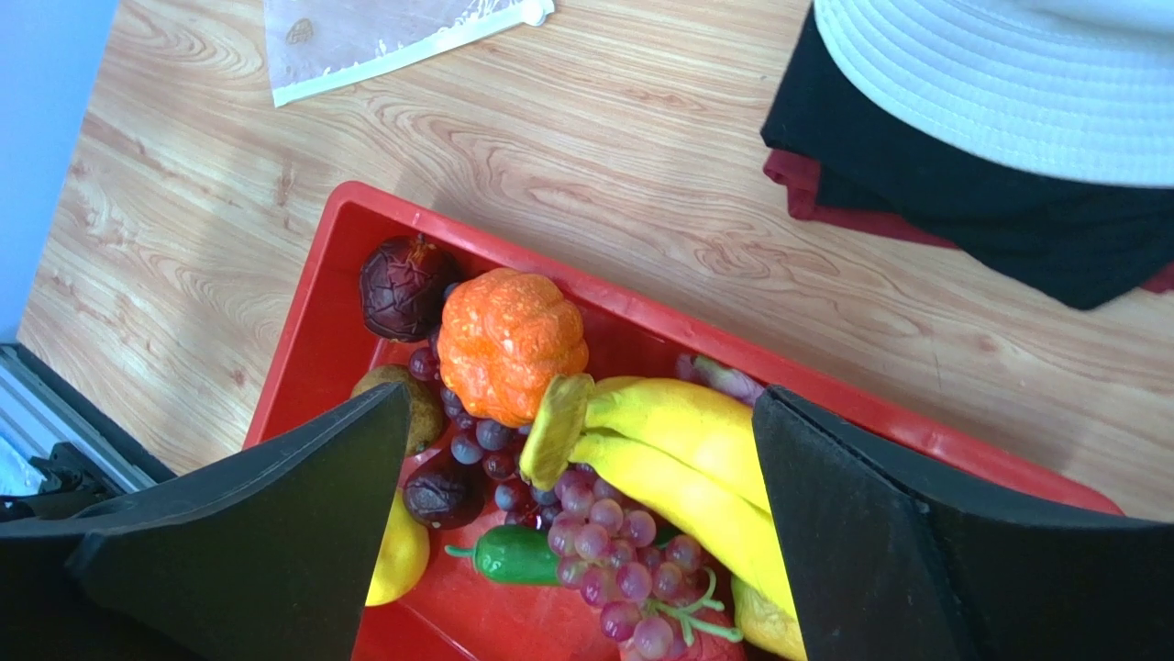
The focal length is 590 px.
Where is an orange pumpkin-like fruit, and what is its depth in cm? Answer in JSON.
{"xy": [511, 342], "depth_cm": 28.1}
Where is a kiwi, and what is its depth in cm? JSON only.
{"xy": [426, 425], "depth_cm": 39.2}
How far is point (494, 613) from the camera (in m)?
0.40
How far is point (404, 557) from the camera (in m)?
0.38
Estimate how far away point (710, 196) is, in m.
0.36
